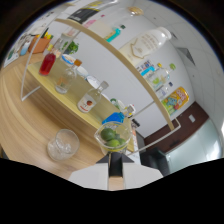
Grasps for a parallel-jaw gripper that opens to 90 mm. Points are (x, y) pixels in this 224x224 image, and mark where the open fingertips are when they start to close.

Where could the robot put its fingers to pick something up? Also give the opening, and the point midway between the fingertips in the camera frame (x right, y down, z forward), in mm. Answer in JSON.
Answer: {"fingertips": [[53, 131], [76, 157]], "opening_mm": 85, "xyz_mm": [-117, 79, 181]}

